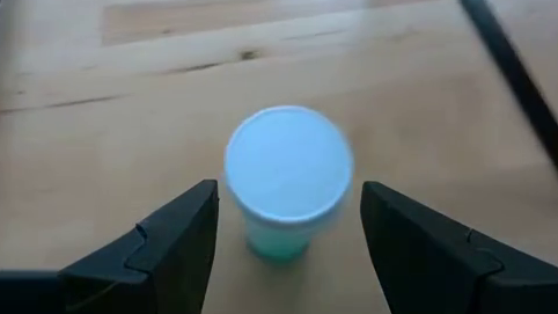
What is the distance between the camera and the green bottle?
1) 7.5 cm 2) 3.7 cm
1) 7.5 cm
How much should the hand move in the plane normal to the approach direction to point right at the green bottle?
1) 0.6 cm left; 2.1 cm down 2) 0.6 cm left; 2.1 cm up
2) 0.6 cm left; 2.1 cm up
